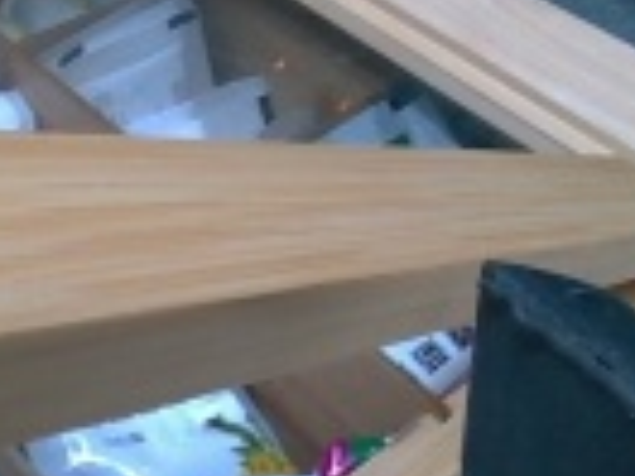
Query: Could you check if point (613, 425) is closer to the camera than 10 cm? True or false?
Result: True
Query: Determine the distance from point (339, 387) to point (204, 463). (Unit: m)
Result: About 0.035 m.
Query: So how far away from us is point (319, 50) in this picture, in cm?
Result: 28.4 cm or so.
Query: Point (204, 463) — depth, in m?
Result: The camera is 0.198 m from point (204, 463).
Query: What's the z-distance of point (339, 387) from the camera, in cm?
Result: 21.8 cm, roughly.
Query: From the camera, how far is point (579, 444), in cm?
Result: Estimated at 8.5 cm.
